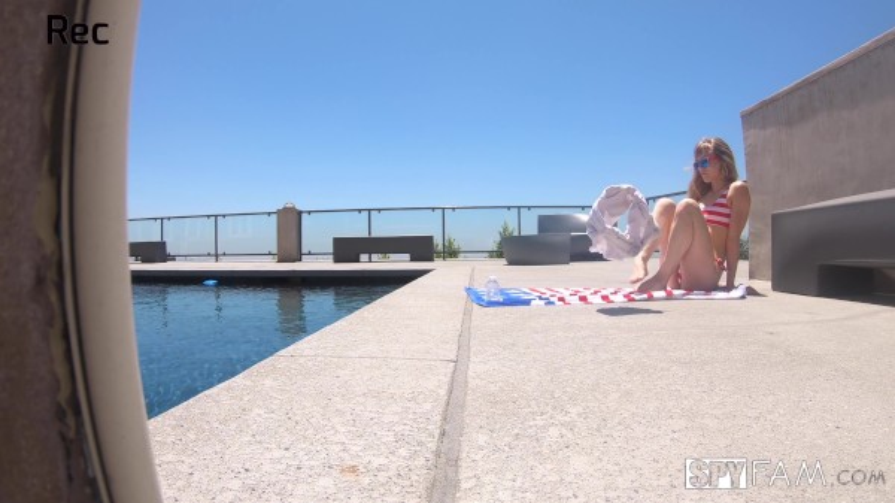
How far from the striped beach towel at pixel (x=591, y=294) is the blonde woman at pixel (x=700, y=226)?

around 678 mm

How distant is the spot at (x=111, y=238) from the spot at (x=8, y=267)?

around 130 mm

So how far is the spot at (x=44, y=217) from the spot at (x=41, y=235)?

around 24 mm

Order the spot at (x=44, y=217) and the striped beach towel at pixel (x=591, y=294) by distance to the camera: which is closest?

the spot at (x=44, y=217)

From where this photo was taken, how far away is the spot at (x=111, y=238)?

around 860 mm

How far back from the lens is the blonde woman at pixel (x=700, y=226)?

around 3122 mm

